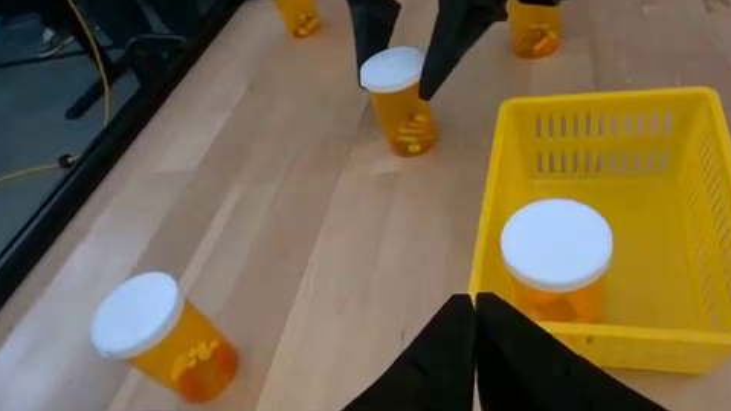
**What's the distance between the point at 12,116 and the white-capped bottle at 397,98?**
Approximately 3125mm

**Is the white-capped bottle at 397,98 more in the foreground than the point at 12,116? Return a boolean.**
True

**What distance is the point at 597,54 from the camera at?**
Approximately 385mm

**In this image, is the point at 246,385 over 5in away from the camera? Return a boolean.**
True

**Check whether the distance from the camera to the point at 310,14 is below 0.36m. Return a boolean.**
False

